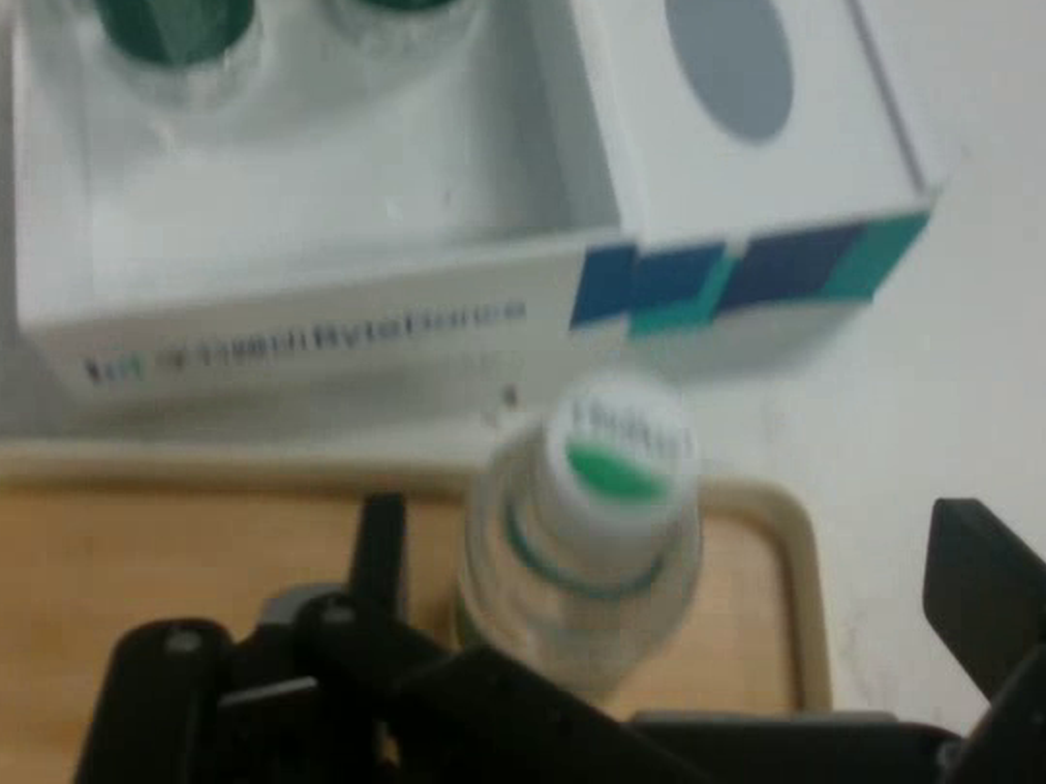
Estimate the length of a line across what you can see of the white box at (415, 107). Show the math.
Real size ~ 29.4 cm
Edges: (15, 144), (889, 64)
Apparent size = sqrt((889 - 15)**2 + (144 - 64)**2) = 878 px
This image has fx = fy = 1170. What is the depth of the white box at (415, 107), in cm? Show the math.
Distance = focal length * real size / apparent size = 1170 * 29.4 / 878 = 39.2 cm
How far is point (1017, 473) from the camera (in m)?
0.424
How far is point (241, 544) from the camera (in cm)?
40.8
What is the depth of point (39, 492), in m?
0.414
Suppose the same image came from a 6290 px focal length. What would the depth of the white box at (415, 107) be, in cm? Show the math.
Distance = focal length * real size / apparent size = 6290 * 29.4 / 878 = 210.6 cm
